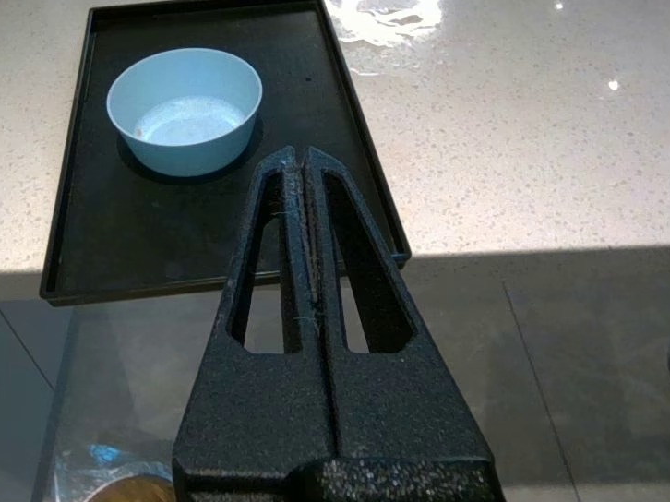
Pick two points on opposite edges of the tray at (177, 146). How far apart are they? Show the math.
Actual span ~ 24.9 cm
Edge pixels: (64, 158), (367, 126)
Span in pixels = sqrt((367 - 64)**2 + (158 - 126)**2) = 305 px
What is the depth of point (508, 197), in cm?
46.0
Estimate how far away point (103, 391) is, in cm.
124.2
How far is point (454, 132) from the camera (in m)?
0.51
